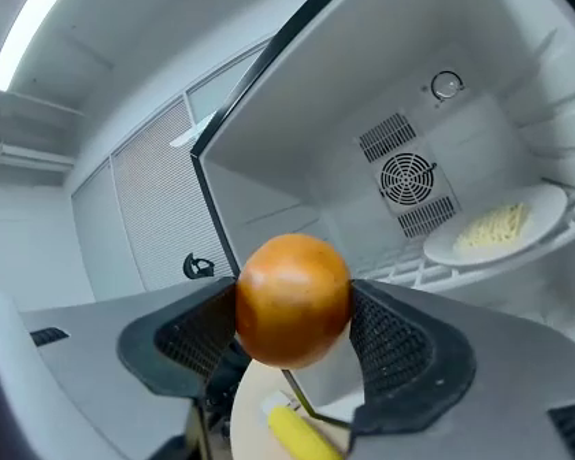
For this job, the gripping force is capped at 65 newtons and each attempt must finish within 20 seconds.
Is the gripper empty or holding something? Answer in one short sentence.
The gripper is holding something between its two fingers.

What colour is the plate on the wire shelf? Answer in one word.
White

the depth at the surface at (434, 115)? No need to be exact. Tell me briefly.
Along the camera's viewing axis, the surface at (434, 115) is 22 centimetres out.

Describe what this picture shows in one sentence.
A gripper holds a round orange fruit in front of an open fridge-like compartment with a plate of pale food on a wire shelf.

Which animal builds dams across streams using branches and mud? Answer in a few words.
The beaver

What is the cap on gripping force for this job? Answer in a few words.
65 newtons

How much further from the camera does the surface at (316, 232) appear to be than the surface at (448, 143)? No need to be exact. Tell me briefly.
Depth-wise, the surface at (316, 232) exceeds the surface at (448, 143) by 15 centimetres.

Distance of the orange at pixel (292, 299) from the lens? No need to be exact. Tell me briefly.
The range from the camera to the orange at pixel (292, 299) is 9 centimetres.

